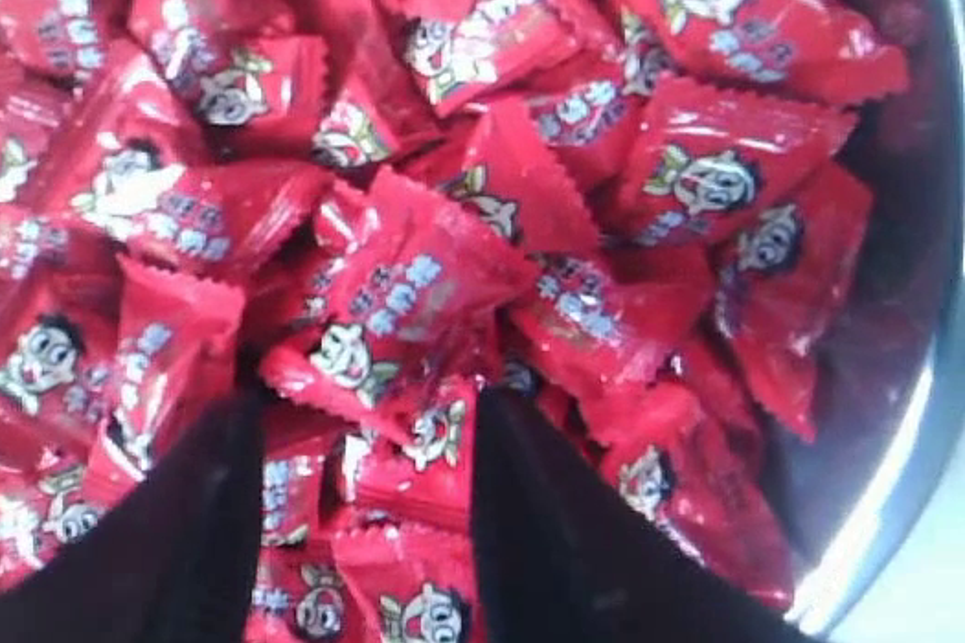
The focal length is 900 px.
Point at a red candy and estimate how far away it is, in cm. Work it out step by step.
Position in the image: (787, 269)
Edges: (754, 396), (807, 182)
Span in the image = sqrt((807 - 754)^2 + (396 - 182)^2) = 220 px
Physical span ≈ 3.6 cm
Depth = focal length * physical span / span in the image = 900 * 3.6 / 220 = 14.7 cm
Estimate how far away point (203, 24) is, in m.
0.14
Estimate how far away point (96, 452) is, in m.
0.15
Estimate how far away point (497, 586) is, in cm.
10.2
